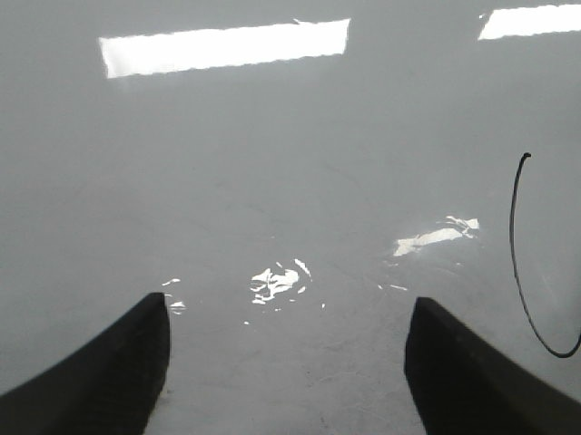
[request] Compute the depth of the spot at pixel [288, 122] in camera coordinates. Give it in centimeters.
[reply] 22.7
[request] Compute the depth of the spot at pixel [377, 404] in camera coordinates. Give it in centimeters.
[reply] 22.4
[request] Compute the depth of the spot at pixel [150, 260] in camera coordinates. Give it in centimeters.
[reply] 19.6
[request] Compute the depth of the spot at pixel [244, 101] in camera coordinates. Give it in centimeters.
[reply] 22.0
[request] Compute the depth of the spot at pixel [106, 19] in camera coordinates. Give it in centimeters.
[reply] 20.2
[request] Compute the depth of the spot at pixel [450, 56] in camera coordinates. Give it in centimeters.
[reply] 26.8
